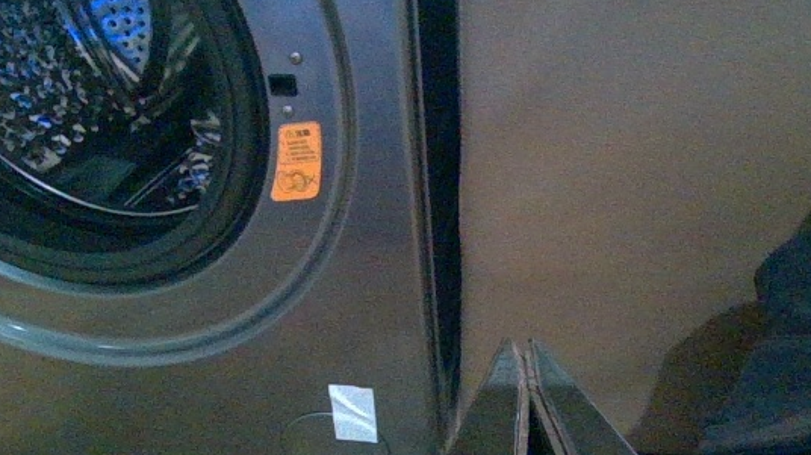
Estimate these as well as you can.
Prompt: Tell me the distance from the viewpoint to the washing machine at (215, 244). (Unit: inches) Leave out the unit.
Response: 19.3

Prompt: Looking at the image, how far left or right of the fingertips is the washing machine in inches? Leave out the unit. Positive means left.
Response: +8.1

